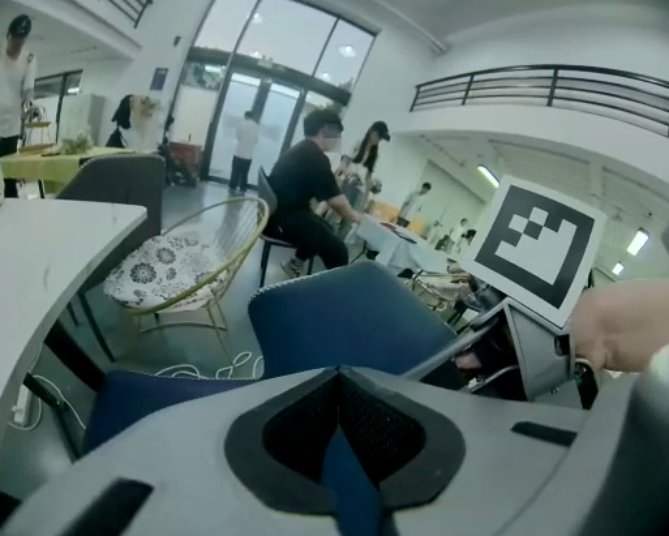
Seen from the camera, the spot at pixel [470, 185] lies at a depth of 4.71 m.
As far as I can tell, the spot at pixel [432, 168] is 4.24 m from the camera.
From the camera's viewpoint, the closer of the spot at pixel [296, 275] and the spot at pixel [178, 269] is the spot at pixel [178, 269].
Comparing how far the spot at pixel [235, 324] and the spot at pixel [460, 163] are from the camera, the nearer is the spot at pixel [235, 324].
